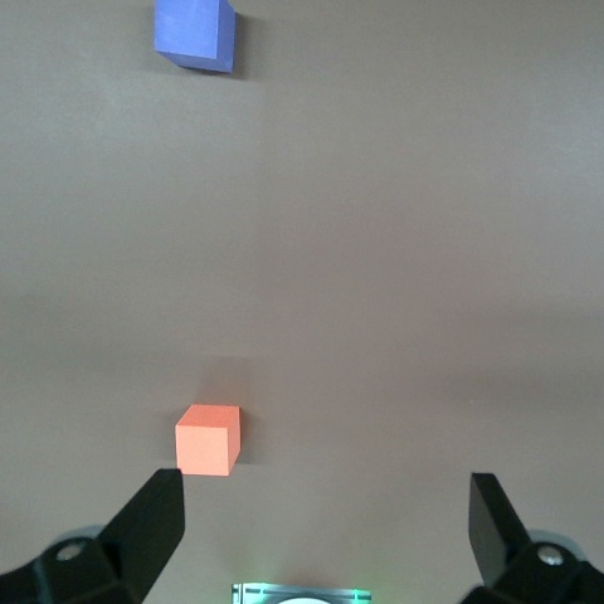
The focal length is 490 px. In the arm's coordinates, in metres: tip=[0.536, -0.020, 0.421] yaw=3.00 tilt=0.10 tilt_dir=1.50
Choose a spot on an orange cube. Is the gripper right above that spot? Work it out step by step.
Orange cube: at (206, 430)
Where the gripper would land: (347, 276)
Gap right in the picture ≈ -0.166 m
Gap up in the picture ≈ -0.170 m
Picture right, in the arm's axes = (cos(yaw), sin(yaw)) = (cos(3.00), sin(3.00)) = (-0.990, 0.141)
Picture up, in the arm's axes = (-sin(yaw), cos(yaw)) = (-0.141, -0.990)
Move = gap right · picture right + gap up · picture up = -0.166 · (-0.990, 0.141) + (-0.170) · (-0.141, -0.990) = (0.188, 0.145) m
New position = tip + move = (0.536, -0.020) + (0.188, 0.145) = (0.724, 0.125) m
Length of the move = √(0.188² + 0.145²) = 0.237 m
Lined up (within 0.02 m)? 0.237 ≥ 0.02, so no
